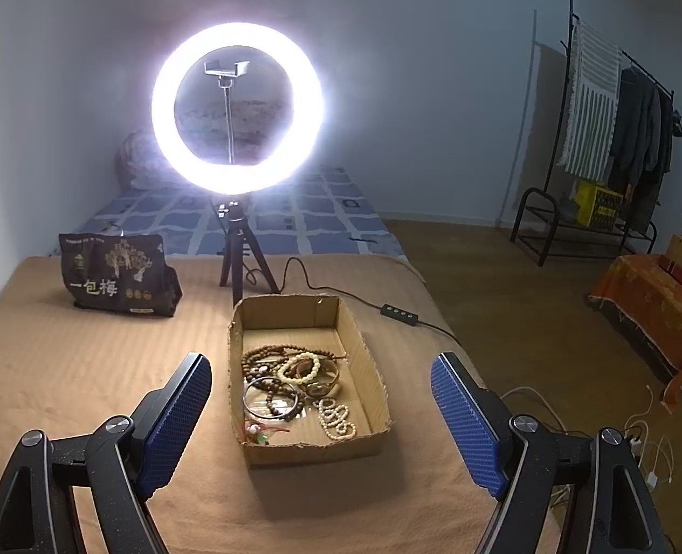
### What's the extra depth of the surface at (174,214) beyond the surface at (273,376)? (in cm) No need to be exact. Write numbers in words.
Fifty-one centimetres

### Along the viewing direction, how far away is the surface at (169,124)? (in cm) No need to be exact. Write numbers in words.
Forty-one centimetres

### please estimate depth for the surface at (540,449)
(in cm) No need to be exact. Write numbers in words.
Seven centimetres

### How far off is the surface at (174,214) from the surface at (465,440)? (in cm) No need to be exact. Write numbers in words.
One hundred four centimetres

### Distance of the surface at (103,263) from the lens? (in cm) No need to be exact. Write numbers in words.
Forty-seven centimetres

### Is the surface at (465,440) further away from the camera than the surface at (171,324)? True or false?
False

